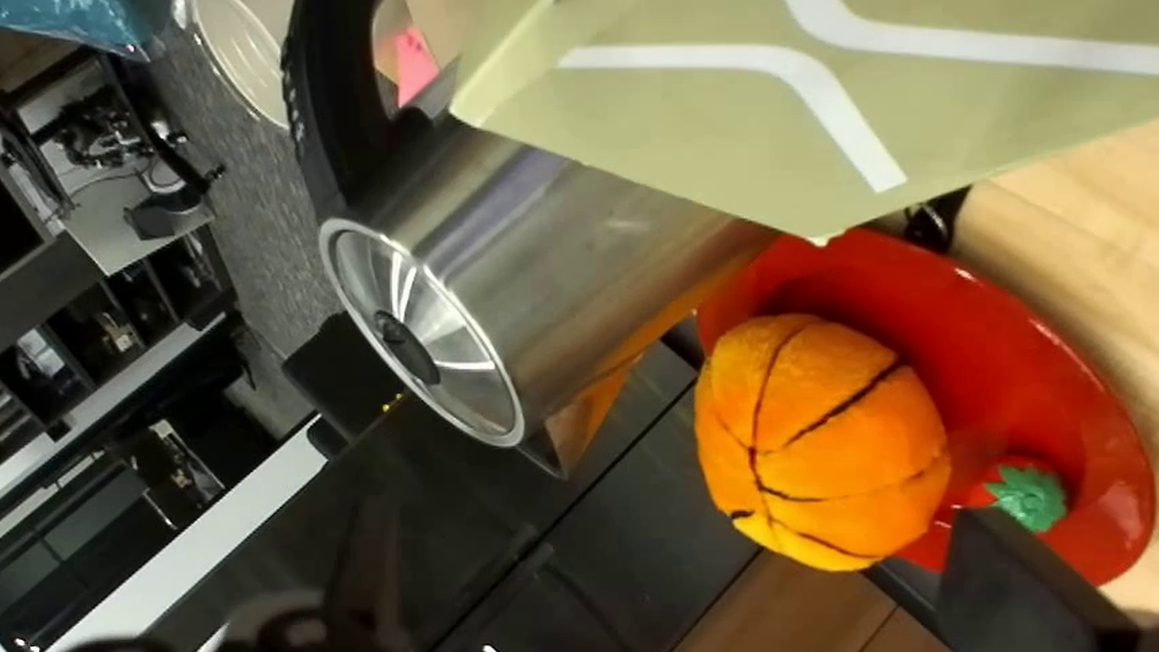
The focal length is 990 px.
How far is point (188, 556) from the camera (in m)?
4.92
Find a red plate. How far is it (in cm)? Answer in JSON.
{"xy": [1090, 405], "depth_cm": 45.2}
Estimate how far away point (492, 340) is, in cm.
35.4
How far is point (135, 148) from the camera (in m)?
4.78
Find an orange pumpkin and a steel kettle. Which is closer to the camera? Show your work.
Orange pumpkin: at (818, 440), depth ≈ 49.3 cm
Steel kettle: at (557, 249), depth ≈ 36.3 cm
Depths: 36.3 < 49.3
Answer: steel kettle
